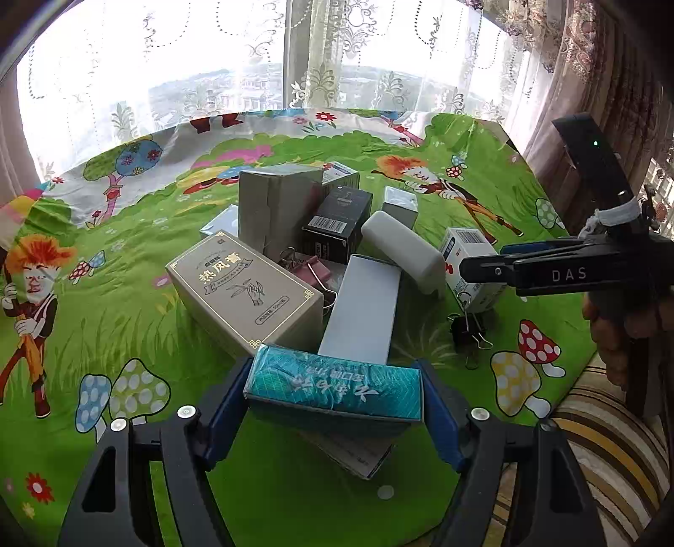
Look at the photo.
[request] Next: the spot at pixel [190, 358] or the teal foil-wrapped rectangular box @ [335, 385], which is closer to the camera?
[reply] teal foil-wrapped rectangular box @ [335, 385]
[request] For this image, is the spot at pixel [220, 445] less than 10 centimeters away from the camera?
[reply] Yes
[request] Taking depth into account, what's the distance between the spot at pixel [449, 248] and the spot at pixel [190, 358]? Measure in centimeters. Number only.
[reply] 23.0
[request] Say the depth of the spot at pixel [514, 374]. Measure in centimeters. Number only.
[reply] 16.6
